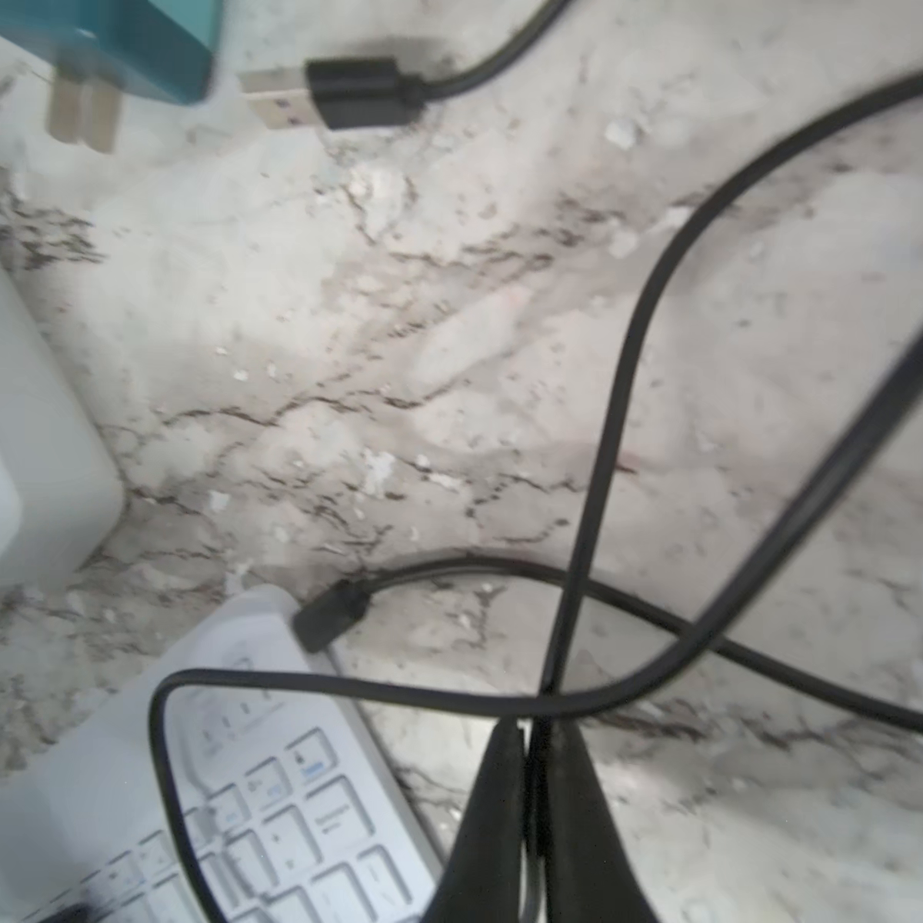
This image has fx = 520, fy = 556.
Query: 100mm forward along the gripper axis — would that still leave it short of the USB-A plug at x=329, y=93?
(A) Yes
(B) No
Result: B
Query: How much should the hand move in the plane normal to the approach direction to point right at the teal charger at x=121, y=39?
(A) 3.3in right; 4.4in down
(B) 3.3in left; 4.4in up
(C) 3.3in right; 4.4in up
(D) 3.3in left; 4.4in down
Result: B
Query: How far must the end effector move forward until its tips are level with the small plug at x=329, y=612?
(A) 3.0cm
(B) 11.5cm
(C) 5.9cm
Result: A
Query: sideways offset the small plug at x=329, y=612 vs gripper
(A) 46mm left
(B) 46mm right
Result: A
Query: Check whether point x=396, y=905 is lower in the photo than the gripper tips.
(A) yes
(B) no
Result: A
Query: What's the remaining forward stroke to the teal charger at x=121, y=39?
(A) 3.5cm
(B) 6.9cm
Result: B
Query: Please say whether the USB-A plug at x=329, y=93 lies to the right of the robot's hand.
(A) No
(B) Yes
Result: A
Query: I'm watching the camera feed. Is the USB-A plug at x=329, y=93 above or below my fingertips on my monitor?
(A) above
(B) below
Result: A
